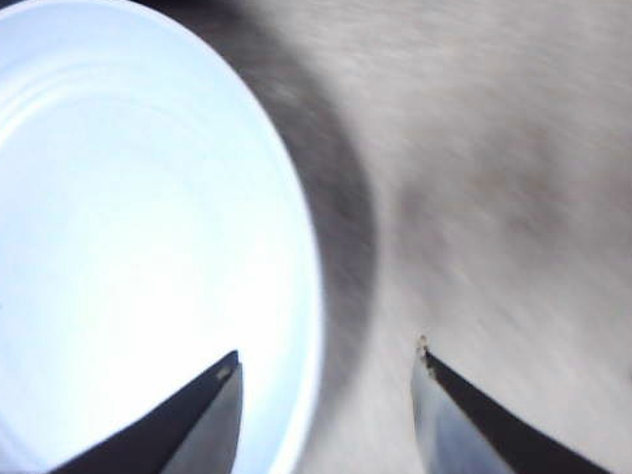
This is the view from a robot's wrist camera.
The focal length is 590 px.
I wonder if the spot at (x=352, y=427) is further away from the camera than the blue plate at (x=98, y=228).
Nope.
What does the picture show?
A pale round plate lies on a greyish-brown surface, with two dark gripper fingers at the bottom of the view.
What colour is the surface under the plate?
It is a mottled greyish brown.
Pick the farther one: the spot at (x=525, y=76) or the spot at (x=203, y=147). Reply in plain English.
Seen from the camera, of the spot at (x=525, y=76) and the spot at (x=203, y=147) the further one is the spot at (x=203, y=147).
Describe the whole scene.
A shiny, pale bluish-white plate fills much of the left side, partly cut off by the edge of the photo, and casts a dark shadow to its right. The rest of the view is a blurry, mottled greyish-brown surface. Two dark gripper fingers reach in from the bottom, one over the plate and one to its right.
